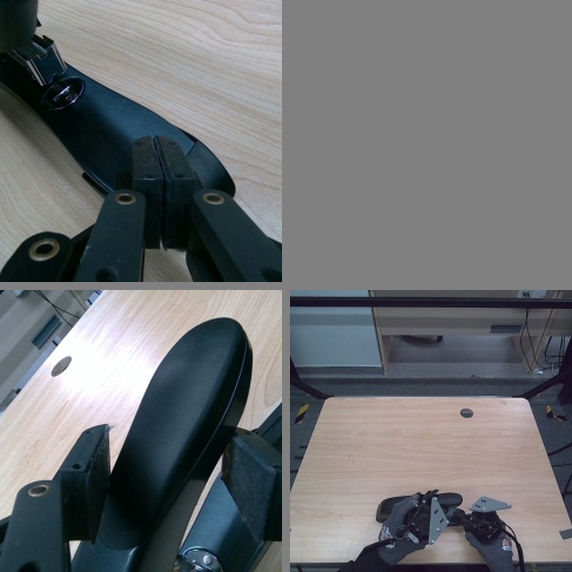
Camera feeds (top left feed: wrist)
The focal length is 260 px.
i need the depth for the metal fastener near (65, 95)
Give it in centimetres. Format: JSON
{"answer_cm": 15.2}
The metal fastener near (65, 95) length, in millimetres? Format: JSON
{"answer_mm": 27}
